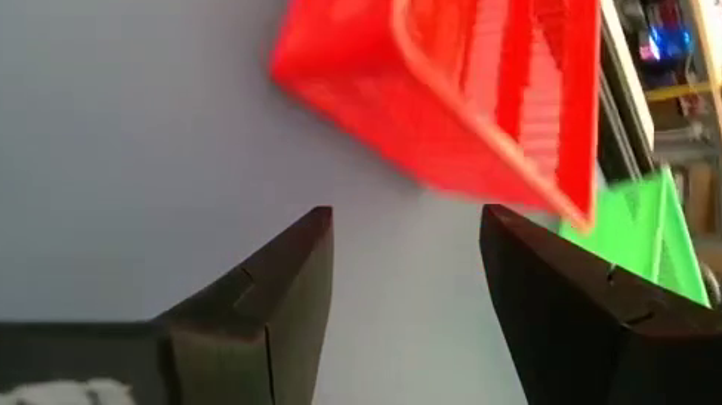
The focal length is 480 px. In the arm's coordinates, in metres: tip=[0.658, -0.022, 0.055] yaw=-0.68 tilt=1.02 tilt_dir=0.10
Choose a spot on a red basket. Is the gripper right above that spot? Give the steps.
Red basket: pixel (438, 48)
Where the gripper would land: (290, 233)
Error right in the image ≈ 0.072 m
Error up in the image ≈ 0.083 m
Image right, in the arm's axes = (cos(yaw), sin(yaw)) = (cos(-0.68), sin(-0.68)) = (0.778, -0.629)
Image up, in the arm's axes = (-sin(yaw), cos(yaw)) = (0.629, 0.778)
Move = error right × image right + error up × image up = 0.072 × (0.778, -0.629) + 0.083 × (0.629, 0.778) = (0.108, 0.019) m
Goal = tip + move = (0.658, -0.022) + (0.108, 0.019) = (0.766, -0.003) m
Distance to move = √(0.108² + 0.019²) = 0.110 m
Lined up (within 0.02 m)? 0.110 ≥ 0.02, so no
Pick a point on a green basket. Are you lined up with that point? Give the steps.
Green basket: pixel (639, 237)
Where the gripper would land: (290, 233)
Error right in the image ≈ 0.200 m
Error up in the image ≈ 0.010 m
Image right, in the arm's axes = (cos(yaw), sin(yaw)) = (cos(-0.68), sin(-0.68)) = (0.778, -0.629)
Image up, in the arm's axes = (-sin(yaw), cos(yaw)) = (0.629, 0.778)
Move = error right × image right + error up × image up = 0.200 × (0.778, -0.629) + 0.010 × (0.629, 0.778) = (0.162, -0.118) m
Goal = tip + move = (0.658, -0.022) + (0.162, -0.118) = (0.820, -0.140) m
Distance to move = √(0.162² + (-0.118)²) = 0.200 m
Lined up (within 0.02 m)? 0.200 ≥ 0.02, so no
